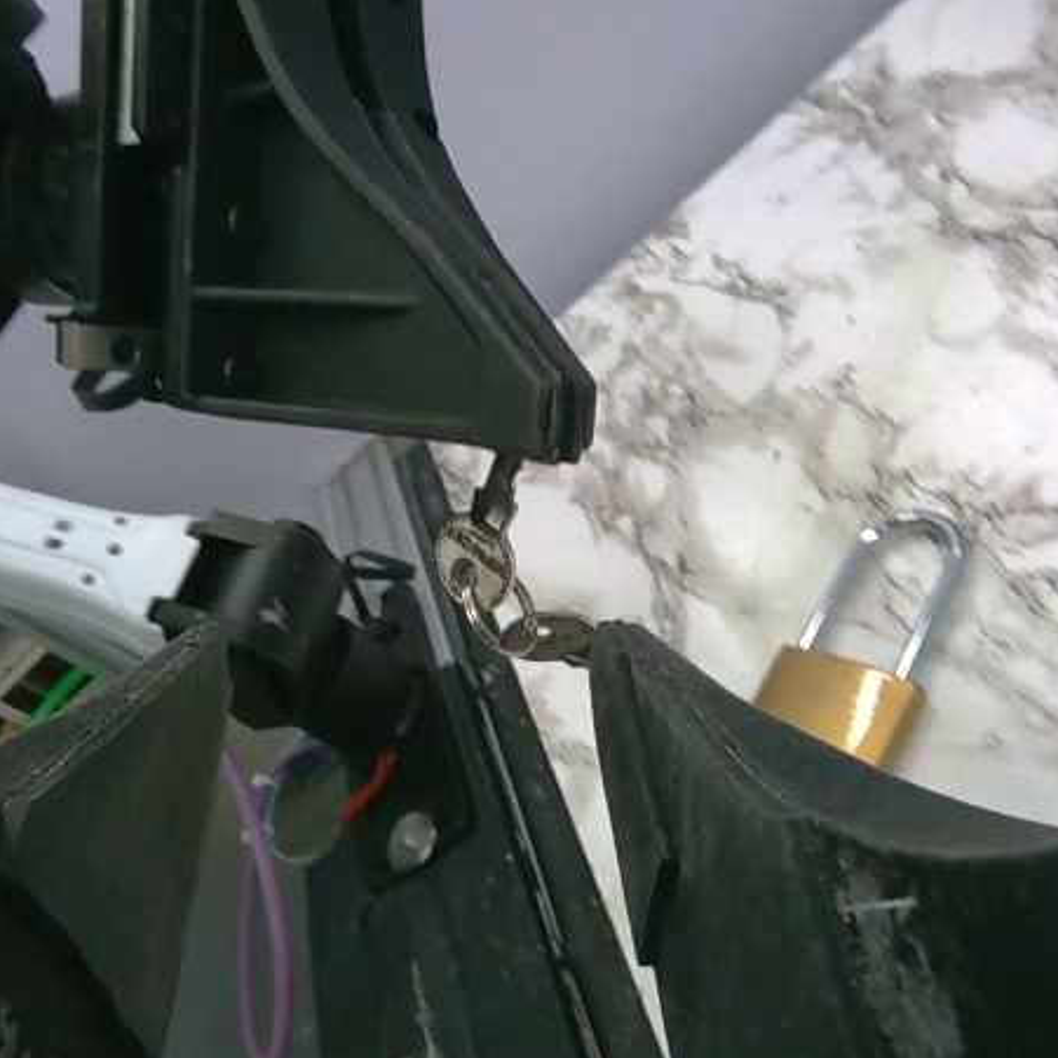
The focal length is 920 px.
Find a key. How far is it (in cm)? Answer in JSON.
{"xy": [472, 554], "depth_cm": 16.9}
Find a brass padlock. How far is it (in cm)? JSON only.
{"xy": [857, 707], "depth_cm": 31.7}
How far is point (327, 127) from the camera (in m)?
0.163
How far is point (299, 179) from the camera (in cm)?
17.9
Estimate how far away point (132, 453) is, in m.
0.712
